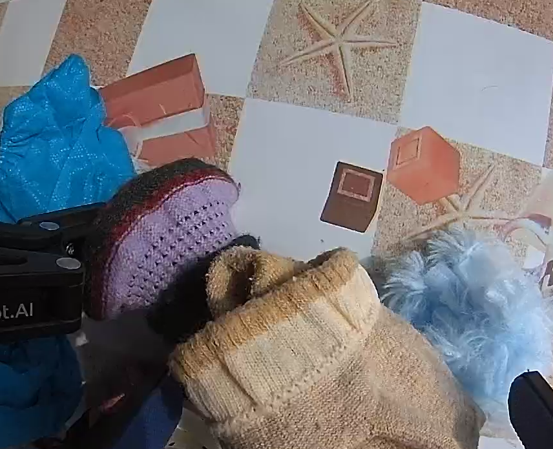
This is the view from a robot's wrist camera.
Are the camera and the surface at 265,257 separated by more than 60mm? Format: JSON
=> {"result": true}
The surface at 356,120 is further than the surface at 486,289 by how much? Measure in mm. Roughly is fine. Format: JSON
=> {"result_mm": 42}
What's the 3D distance the surface at 466,353 to the surface at 356,120? Measure in mm. Roughly is fine. Format: JSON
=> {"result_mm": 99}
camera to the surface at 150,29 distance pls
Measure in mm. Roughly is fine. Format: JSON
=> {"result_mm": 175}
I wonder if the surface at 49,19 is further away from the camera than the surface at 466,353. Format: JSON
=> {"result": true}
What's the range from the camera to the surface at 331,314? Measure in mm. Roughly is fine. Format: JSON
=> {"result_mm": 86}
How long would a straight line from the surface at 486,289 to the surface at 265,257 be? Measure in mm. Roughly is fine. Format: JSON
=> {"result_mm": 73}
I want to know how far the surface at 150,29 is from the surface at 49,19. Measure in mm. Roughly is fine. Format: JSON
=> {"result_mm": 82}
